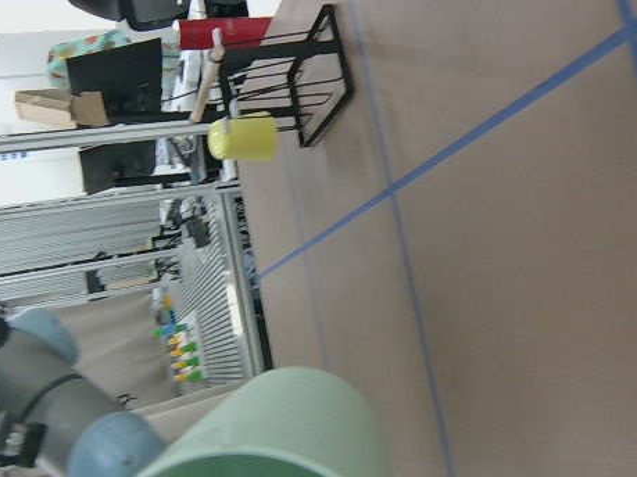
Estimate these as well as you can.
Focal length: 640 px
the spot at pixel [321, 137] z-depth (millimeters):
1000
relative depth the spot at pixel [444, 235] wrt the spot at pixel [594, 167] (millimeters):
223
depth to the spot at pixel [311, 247] (millimeters):
1140
point-to-point distance the spot at pixel [414, 434]–the spot at pixel [321, 137] (millimeters):
461
